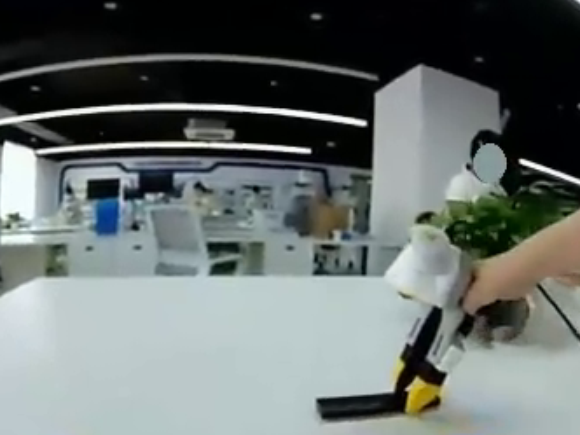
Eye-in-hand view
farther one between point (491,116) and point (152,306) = point (491,116)
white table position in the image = (184,388)
